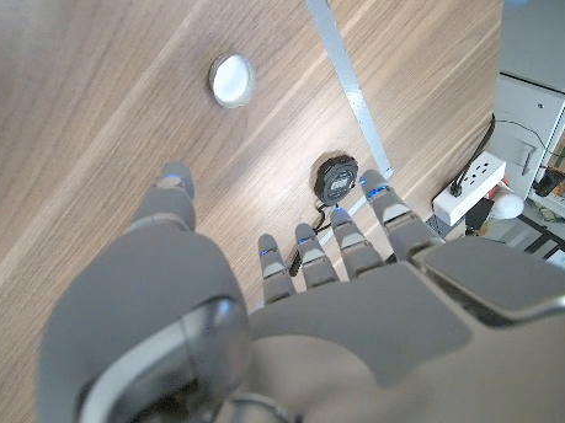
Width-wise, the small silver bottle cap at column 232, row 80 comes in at 40 mm.
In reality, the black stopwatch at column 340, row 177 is 63 mm wide.
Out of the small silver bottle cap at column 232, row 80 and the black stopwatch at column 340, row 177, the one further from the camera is the black stopwatch.
